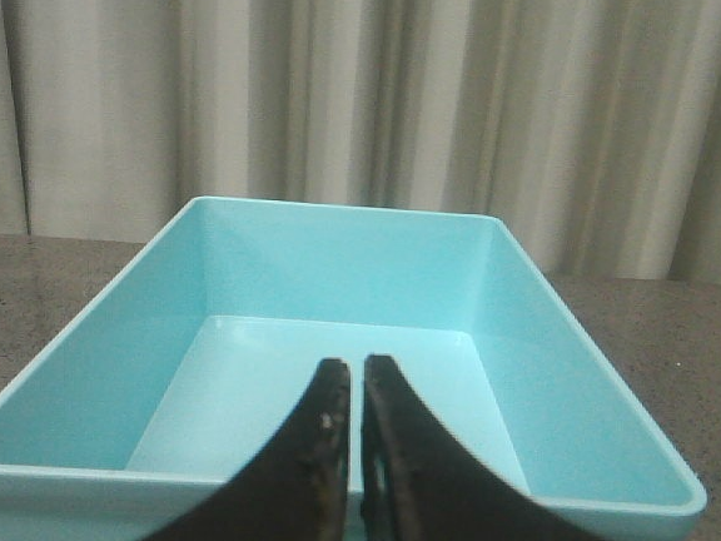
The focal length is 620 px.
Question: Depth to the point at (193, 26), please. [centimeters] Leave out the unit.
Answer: 59.1

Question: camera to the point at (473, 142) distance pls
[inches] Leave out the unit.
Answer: 25.2

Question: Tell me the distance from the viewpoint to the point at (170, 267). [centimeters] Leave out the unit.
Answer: 40.7

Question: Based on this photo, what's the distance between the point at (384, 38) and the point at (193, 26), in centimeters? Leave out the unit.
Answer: 18.5

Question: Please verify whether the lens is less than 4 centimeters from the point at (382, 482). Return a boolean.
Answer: false

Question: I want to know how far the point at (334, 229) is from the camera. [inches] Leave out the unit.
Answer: 19.0

